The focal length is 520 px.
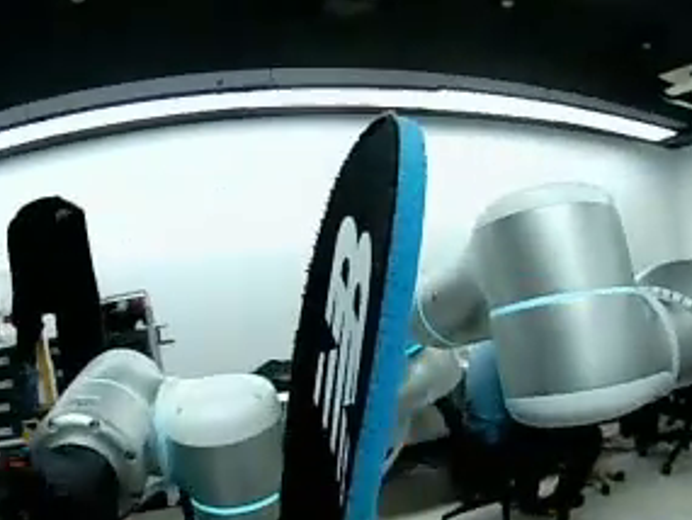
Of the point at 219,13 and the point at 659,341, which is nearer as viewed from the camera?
the point at 659,341

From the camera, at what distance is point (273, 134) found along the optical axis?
3.325 m

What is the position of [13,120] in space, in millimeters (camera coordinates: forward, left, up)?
(2547, 1951, 959)

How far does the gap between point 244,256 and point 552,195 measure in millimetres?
2933

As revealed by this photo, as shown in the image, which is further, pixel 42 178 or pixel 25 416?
pixel 42 178

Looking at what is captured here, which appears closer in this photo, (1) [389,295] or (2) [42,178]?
(1) [389,295]

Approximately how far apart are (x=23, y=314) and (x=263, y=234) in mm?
1675

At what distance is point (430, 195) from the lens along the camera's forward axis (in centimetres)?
352.4

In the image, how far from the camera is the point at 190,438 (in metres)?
0.365

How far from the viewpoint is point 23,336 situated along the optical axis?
70.00 inches

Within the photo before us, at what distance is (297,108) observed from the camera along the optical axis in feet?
10.932

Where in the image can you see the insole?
(348, 372)

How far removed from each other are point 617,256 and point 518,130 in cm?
375.8

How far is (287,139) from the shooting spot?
3345 millimetres

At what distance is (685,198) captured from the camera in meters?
4.099

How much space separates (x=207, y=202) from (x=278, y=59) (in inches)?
39.41

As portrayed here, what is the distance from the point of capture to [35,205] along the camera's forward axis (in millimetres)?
1928

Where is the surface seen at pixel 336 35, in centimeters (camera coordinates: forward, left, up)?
(312.5, 6.6, 147.9)
